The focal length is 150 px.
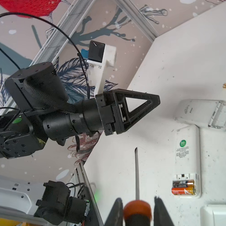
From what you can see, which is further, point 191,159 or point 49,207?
point 49,207

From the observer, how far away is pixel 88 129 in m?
0.281

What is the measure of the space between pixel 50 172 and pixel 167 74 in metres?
0.667

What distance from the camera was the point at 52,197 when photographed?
43.7 centimetres

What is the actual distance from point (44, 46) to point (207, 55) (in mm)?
593

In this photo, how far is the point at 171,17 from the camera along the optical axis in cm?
66.4

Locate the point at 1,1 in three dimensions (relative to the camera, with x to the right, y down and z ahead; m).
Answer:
(-0.399, -0.384, 0.655)

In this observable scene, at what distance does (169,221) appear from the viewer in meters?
0.069

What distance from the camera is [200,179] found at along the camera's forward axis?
232 millimetres

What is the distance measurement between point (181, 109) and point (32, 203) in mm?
425

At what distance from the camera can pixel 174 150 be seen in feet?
1.039

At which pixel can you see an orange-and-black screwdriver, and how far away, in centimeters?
(137, 219), 7.7 centimeters

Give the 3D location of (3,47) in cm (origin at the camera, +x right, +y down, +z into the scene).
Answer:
(-40.7, -23.2, 67.2)

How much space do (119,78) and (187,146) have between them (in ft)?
1.970

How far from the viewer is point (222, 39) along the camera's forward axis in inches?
13.95

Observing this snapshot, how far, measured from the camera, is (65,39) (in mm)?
684

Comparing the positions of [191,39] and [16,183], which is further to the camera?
[191,39]

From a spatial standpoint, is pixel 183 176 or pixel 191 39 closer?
pixel 183 176
